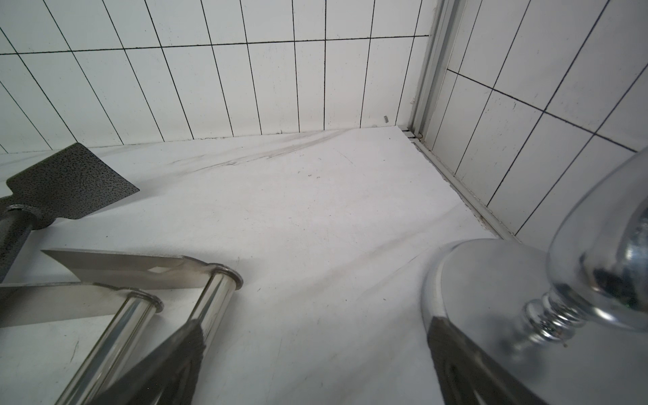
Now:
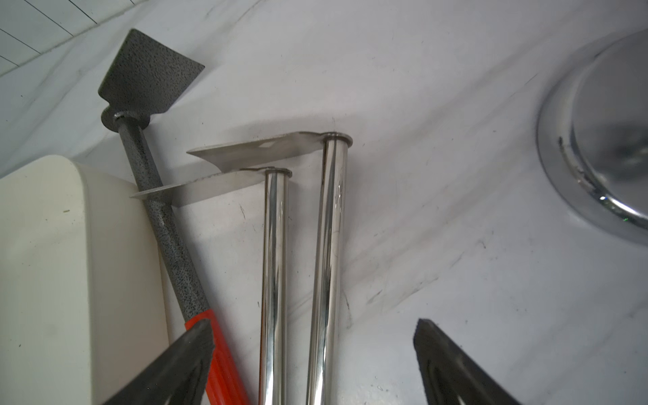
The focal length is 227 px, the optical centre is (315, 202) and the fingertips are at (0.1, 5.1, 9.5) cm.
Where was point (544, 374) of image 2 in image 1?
out of view
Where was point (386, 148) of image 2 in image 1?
[280, 297]
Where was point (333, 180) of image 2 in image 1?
[203, 316]
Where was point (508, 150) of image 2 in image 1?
[397, 321]
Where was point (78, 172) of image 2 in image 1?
out of view
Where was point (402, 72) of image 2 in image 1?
[311, 233]
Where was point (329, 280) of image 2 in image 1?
out of view
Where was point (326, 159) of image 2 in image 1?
[205, 292]
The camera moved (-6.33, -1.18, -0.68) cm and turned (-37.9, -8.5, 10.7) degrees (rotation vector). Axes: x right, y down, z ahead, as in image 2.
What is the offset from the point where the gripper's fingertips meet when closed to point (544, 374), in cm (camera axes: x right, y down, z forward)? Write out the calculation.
In image 1: out of view, so can't triangulate
Estimated depth ≈ 15.9 cm
Right of the camera ≈ 16.1 cm
Down from the camera ≈ 11.3 cm
From the fingertips = (right, down, depth) - fingertips = (16.1, 11.3, 15.9) - (0.1, 5.1, 9.5) = (16.0, 6.2, 6.4) cm
Between the fingers? no
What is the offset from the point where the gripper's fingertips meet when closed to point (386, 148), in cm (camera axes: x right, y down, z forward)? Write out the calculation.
In image 1: (280, 297)
Lens distortion: small
Corrected for the turn = (280, 297) rotated by (37.9, 8.5, -10.7) degrees = (319, 142)
Parallax in x = 319 - 386 = -67 px
Pixels from centre = 319 - 315 = 4 px
Depth = (focal length · move right - pixels from centre · move ahead) / parallax = (227 · (-6.33) - 4 · (-0.68)) / (-67) = (-1436.91 - (-2.72)) / (-67) = -1434.19 / (-67) = 21.4 cm
Right of the camera ≈ 6.7 cm
Down from the camera ≈ -4.8 cm
From the fingertips = (right, down, depth) - fingertips = (6.7, -4.8, 21.4) - (0.1, 5.1, 9.5) = (6.6, -9.9, 11.9) cm
Between the fingers? no
